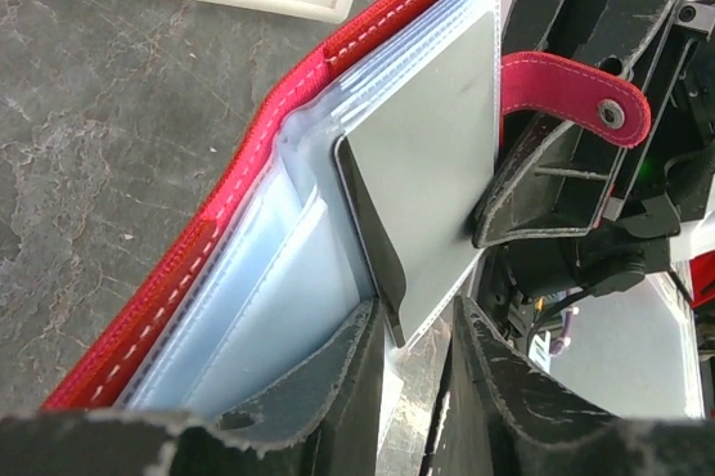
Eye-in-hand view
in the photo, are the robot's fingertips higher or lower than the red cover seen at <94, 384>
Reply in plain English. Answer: In the photo, the robot's fingertips appear higher than the red cover seen at <94, 384>.
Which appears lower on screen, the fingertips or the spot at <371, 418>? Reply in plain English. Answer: The spot at <371, 418> is lower in the frame.
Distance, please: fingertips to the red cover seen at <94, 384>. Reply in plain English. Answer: About 3.2 inches straight-line.
